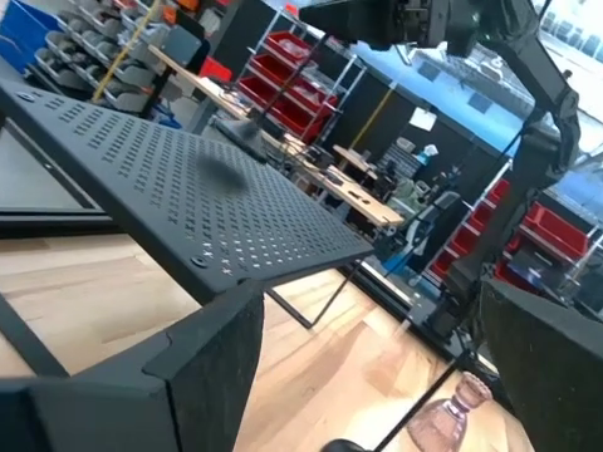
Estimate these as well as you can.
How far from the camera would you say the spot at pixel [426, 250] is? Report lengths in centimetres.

412.4 cm or so.

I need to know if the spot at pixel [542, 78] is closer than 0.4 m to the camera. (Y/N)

N

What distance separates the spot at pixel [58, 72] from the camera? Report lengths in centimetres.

Looks like 312.6 cm.

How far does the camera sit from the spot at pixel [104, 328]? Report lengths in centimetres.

The depth is 34.2 cm.

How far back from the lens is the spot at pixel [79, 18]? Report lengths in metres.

The depth is 3.063 m.

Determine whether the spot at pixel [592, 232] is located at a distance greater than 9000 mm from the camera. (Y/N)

N

